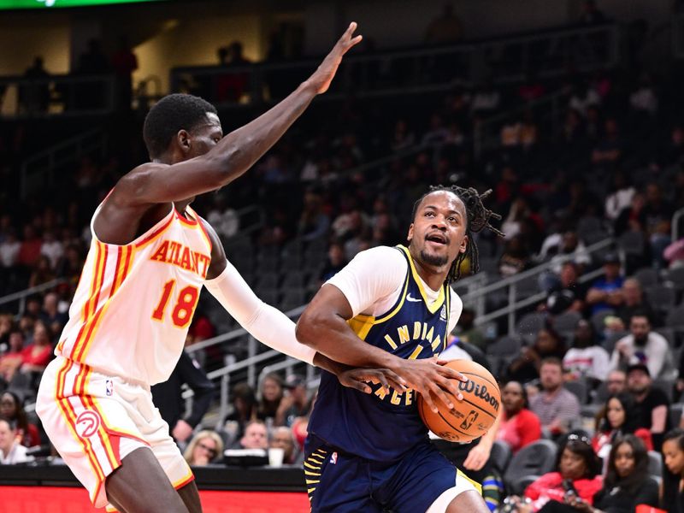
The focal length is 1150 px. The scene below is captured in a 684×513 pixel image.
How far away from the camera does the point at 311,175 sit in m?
18.5

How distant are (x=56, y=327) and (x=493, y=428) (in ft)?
26.8

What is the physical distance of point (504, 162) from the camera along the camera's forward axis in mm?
16547

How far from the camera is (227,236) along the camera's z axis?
56.5ft

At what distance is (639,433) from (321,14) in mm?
14676

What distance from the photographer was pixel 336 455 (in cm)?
427

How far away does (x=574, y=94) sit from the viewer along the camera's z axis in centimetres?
1684

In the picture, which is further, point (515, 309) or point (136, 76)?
point (136, 76)

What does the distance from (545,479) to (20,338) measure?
27.2 feet

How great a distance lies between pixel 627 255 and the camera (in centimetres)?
1276

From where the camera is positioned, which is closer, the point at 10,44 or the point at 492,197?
the point at 492,197

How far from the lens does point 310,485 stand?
4391mm

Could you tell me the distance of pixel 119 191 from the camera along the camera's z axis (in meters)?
3.94

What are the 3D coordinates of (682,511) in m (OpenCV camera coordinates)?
(2.15, 1.61, 7.25)

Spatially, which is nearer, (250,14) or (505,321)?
(505,321)

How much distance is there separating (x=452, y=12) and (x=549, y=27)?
233cm

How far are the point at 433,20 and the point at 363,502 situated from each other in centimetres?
1722

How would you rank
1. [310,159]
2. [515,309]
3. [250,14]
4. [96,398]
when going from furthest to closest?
[250,14] > [310,159] > [515,309] > [96,398]

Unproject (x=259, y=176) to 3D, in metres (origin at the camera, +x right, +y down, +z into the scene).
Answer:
(-1.38, -1.34, 19.20)

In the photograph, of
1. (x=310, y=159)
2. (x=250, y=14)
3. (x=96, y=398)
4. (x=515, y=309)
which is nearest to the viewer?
(x=96, y=398)

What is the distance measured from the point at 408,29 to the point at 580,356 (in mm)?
12038

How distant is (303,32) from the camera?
22.7 meters

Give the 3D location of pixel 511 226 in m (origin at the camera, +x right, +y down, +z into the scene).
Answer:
(2.08, -0.37, 14.05)
